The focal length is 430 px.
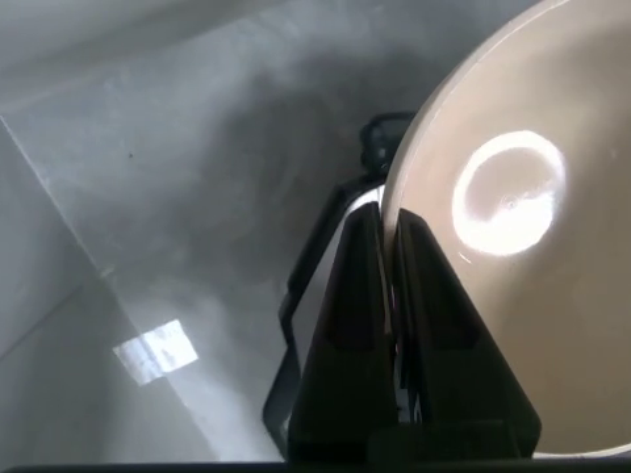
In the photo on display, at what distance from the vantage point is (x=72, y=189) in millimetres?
598

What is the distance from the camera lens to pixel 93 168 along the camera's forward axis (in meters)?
0.591

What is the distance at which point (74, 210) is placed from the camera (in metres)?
0.608

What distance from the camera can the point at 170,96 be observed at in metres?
0.569

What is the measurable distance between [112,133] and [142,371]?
344mm

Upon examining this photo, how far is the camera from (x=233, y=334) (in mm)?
689

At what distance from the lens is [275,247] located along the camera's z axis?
65.1 centimetres

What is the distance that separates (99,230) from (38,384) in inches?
8.49

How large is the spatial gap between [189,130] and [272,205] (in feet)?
0.483

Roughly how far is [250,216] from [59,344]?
0.279 meters

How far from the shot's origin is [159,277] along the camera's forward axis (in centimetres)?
64.8

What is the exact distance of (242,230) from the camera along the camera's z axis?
25.10 inches

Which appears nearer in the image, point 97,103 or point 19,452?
point 19,452

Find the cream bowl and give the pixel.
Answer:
(592, 263)

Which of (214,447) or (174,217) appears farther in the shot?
(214,447)

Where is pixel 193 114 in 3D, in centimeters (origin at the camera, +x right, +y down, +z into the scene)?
(-15.6, -15.8, 58.0)

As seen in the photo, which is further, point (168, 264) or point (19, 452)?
point (168, 264)

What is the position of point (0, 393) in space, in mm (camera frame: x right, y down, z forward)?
(-296, 149, 432)
